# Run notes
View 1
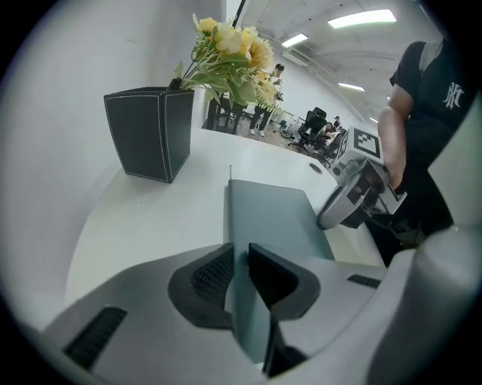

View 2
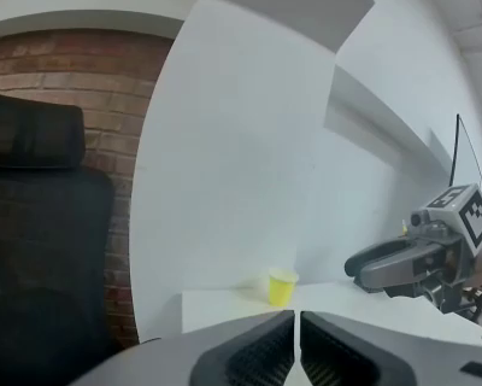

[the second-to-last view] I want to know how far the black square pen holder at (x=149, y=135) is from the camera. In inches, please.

approx. 3.9 inches

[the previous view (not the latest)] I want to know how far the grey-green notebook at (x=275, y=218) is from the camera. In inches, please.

approx. 6.1 inches

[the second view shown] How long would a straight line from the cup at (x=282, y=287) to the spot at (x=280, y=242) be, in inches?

approx. 4.9 inches

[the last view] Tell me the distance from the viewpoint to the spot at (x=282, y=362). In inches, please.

approx. 2.8 inches

